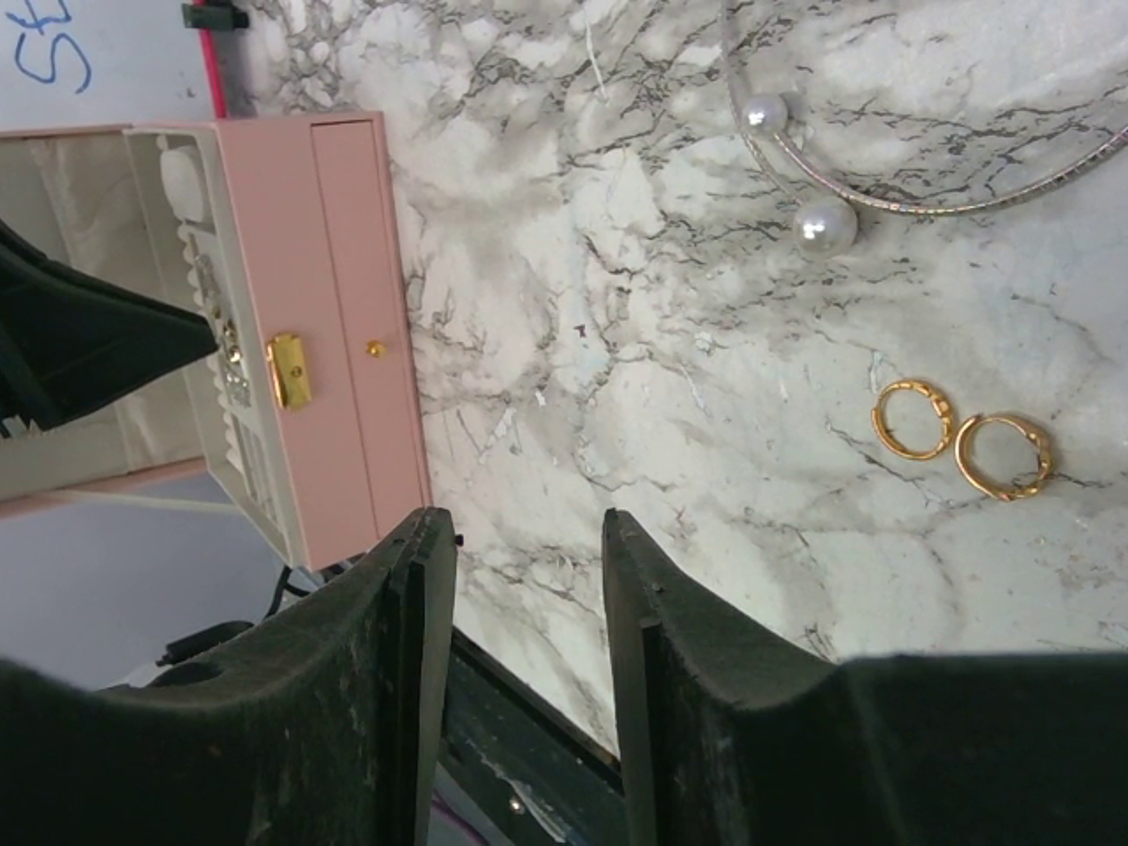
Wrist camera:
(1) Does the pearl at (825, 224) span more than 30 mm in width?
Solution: No
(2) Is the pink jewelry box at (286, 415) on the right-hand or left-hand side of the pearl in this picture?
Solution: Left
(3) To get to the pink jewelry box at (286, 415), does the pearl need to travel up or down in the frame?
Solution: Down
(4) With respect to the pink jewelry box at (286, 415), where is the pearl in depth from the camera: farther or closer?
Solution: Closer
